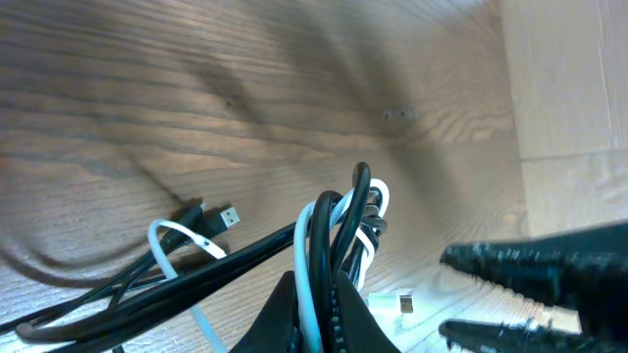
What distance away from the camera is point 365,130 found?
36.7cm

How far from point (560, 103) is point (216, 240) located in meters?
0.799

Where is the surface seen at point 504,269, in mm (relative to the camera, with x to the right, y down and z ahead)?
(84, 41, 141)

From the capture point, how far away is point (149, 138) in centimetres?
20.9

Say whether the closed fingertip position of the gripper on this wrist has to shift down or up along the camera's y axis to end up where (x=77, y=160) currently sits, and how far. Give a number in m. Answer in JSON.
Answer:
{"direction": "up", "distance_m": 0.043}

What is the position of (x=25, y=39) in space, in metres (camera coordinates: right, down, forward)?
(-0.157, -0.074, 0.171)

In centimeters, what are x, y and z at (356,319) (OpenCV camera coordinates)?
(0.8, 3.0, 6.6)

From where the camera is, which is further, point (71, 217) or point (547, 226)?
point (547, 226)

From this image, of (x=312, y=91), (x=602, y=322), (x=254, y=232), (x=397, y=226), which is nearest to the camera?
(x=602, y=322)

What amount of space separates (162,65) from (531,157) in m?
0.819

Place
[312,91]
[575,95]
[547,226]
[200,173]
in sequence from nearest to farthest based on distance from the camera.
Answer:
1. [200,173]
2. [312,91]
3. [575,95]
4. [547,226]

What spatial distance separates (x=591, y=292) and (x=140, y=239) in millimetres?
244

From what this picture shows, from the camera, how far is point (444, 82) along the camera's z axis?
52.1 cm

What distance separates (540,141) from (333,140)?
2.137 feet

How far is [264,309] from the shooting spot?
0.071 m

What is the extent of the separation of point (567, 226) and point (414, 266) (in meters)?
0.527

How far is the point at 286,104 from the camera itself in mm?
290

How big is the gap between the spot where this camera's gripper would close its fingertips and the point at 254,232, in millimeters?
169

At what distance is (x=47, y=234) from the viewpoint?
171 millimetres

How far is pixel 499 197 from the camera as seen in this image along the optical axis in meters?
0.653

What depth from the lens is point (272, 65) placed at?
0.283 meters

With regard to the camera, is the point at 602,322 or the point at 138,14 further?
the point at 138,14

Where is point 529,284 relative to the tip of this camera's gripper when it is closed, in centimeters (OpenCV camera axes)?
(10.4, 1.8, 5.7)

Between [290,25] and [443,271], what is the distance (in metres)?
0.386

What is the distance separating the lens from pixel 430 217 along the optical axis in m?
0.451

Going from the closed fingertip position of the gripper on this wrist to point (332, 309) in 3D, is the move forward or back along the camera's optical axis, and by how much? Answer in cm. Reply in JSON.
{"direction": "back", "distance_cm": 1.8}

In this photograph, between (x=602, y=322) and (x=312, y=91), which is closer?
(x=602, y=322)
